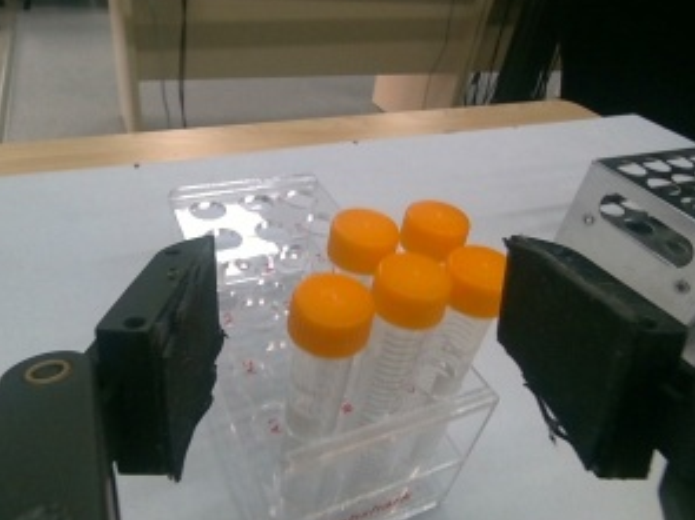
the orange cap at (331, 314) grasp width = 2.0 cm
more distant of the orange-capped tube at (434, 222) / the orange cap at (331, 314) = the orange-capped tube
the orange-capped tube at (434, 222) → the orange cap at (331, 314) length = 5.4 cm
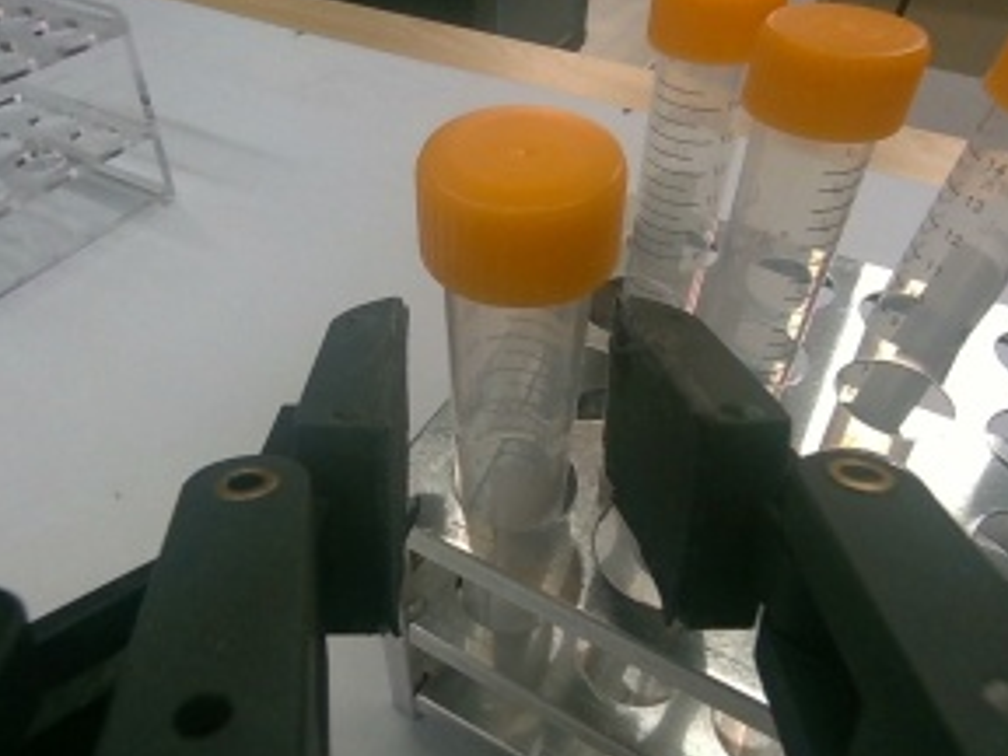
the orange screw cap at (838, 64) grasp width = 2.0 cm
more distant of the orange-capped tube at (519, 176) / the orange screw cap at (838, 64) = the orange screw cap
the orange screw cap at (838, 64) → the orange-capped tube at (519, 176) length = 5.1 cm
